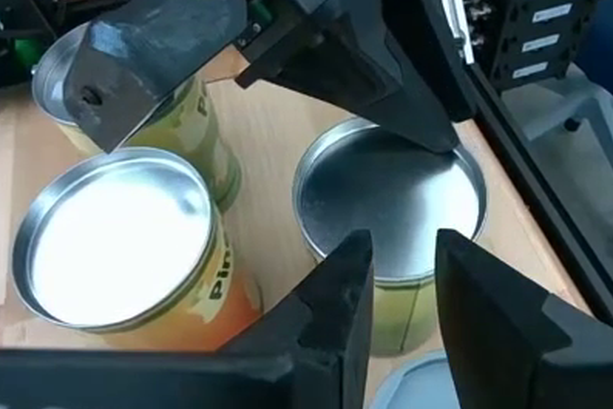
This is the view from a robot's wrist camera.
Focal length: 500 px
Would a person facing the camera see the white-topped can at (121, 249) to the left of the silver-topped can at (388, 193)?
no
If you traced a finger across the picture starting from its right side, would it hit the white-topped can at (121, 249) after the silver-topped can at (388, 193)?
yes
